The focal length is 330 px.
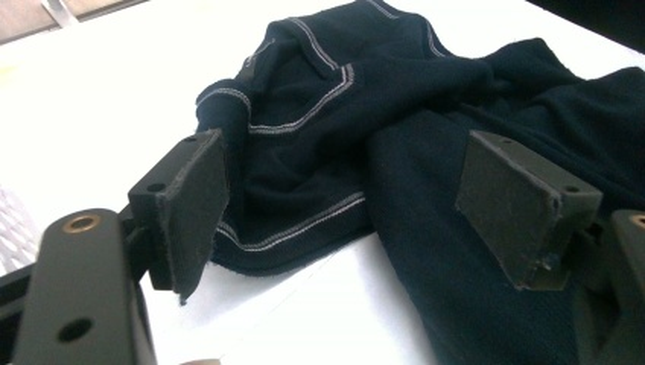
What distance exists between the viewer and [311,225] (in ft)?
0.74

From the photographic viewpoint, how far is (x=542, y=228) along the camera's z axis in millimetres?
79

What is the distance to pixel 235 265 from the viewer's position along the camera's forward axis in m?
0.20

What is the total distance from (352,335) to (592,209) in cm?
16.0

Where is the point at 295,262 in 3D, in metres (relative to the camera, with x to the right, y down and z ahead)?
(-0.017, 0.054, 0.222)

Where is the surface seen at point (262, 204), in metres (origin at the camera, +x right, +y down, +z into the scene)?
(-0.039, 0.015, 0.220)

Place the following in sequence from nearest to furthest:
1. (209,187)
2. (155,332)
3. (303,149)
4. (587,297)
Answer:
(587,297) < (209,187) < (155,332) < (303,149)

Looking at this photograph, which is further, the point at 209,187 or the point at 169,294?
the point at 169,294

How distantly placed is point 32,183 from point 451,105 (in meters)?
0.32

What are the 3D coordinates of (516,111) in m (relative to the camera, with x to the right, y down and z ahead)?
(0.172, -0.062, 0.287)

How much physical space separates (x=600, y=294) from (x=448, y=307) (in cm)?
11.6

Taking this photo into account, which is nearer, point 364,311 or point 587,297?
point 587,297

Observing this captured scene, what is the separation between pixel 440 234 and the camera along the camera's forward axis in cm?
19.7

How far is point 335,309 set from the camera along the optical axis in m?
0.21

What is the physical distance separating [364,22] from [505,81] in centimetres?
14.1

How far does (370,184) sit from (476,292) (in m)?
0.09

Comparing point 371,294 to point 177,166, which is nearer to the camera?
point 177,166

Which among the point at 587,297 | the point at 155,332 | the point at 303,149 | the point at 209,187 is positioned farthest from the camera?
the point at 303,149

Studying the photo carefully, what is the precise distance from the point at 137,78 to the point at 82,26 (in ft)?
0.47

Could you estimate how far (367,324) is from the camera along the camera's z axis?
20.6cm

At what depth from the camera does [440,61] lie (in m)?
0.26

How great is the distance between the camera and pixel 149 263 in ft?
0.25

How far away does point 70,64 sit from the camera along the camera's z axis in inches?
13.11
